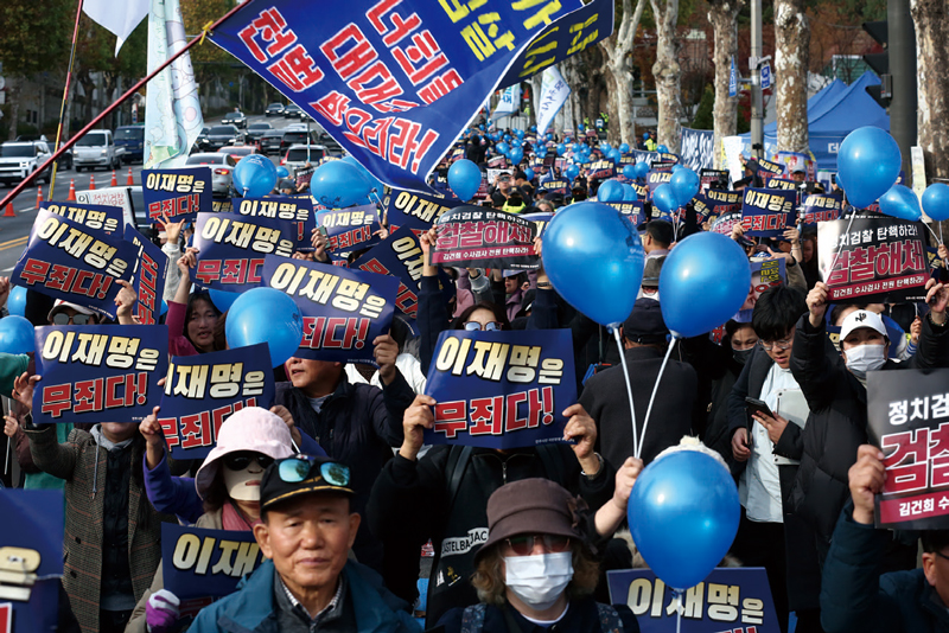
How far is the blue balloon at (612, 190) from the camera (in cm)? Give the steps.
Endpoints: (597, 191), (624, 191)
Actual size ≈ 29.5 cm
Apparent size = 624 − 597 = 27 px
Focal length ≈ 1150 px
Distance from the camera = focal length × actual size ÷ apparent size = 1150 × 29.5 ÷ 27 = 1256.5 cm
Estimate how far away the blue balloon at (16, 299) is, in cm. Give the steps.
Endpoints: (18, 285), (15, 315)
Actual size ≈ 19.5 cm
Apparent size = √((18 − 15)² + (315 − 285)²) = 30 px
Distance from the camera = focal length × actual size ÷ apparent size = 1150 × 19.5 ÷ 30 = 747.5 cm
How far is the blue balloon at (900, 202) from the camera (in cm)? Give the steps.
Endpoints: (879, 203), (919, 203)
Actual size ≈ 28.2 cm
Apparent size = 919 − 879 = 40 px
Distance from the camera = focal length × actual size ÷ apparent size = 1150 × 28.2 ÷ 40 = 810.8 cm
